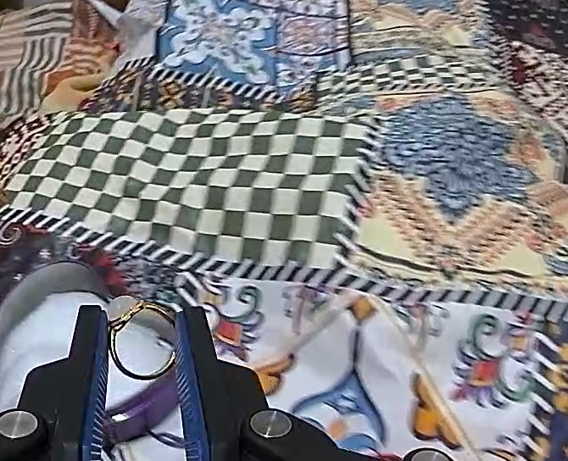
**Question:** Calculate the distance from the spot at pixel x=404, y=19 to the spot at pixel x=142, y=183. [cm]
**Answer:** Best guess: 37.3 centimeters.

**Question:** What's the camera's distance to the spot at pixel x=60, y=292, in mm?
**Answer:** That's 256 millimeters.

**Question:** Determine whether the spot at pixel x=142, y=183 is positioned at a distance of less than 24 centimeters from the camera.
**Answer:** no

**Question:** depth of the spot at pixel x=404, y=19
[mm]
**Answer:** Its depth is about 539 millimeters.

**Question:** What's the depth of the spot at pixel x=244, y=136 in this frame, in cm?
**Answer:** It's roughly 33.2 centimeters from the lens.

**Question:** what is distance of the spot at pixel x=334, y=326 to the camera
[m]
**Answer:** I'd say 0.252 meters.

